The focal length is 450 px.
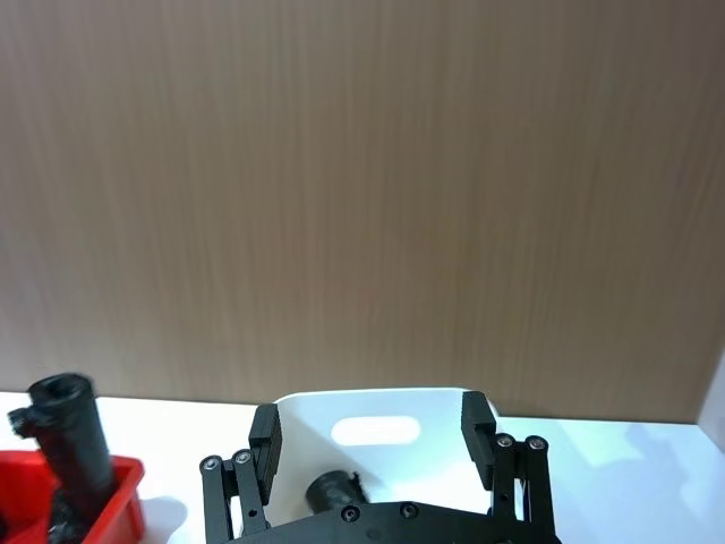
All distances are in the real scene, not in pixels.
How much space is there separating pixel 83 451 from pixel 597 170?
0.492 meters

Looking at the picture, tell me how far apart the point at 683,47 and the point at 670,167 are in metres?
0.101

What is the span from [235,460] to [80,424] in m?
0.250

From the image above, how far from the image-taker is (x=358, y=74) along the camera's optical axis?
0.399 m

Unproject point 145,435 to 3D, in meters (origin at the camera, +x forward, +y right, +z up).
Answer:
(0.516, -0.251, -0.190)

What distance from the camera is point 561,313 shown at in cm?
48.0

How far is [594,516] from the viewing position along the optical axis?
0.419 m

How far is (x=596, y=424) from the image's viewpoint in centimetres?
53.0

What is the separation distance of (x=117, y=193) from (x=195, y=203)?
0.084m

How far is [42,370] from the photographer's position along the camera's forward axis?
565mm

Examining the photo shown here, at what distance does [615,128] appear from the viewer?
40.0 centimetres

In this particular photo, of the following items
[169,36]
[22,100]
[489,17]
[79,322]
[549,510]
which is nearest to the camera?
[549,510]

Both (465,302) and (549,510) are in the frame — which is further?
(465,302)

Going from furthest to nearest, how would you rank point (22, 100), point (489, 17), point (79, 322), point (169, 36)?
1. point (79, 322)
2. point (22, 100)
3. point (169, 36)
4. point (489, 17)

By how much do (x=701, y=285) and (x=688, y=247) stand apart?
0.048 m

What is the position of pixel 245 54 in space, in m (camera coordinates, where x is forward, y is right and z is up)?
(0.400, -0.104, 0.196)

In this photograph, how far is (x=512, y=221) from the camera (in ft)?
1.453

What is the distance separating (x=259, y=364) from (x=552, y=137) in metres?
0.400

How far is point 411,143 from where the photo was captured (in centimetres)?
42.0

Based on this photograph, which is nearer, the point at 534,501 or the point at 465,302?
the point at 534,501

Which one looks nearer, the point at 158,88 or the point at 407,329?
the point at 158,88

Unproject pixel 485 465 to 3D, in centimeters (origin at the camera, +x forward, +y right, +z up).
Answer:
(13.5, 3.8, -5.9)

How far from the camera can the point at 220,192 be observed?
45.4 cm
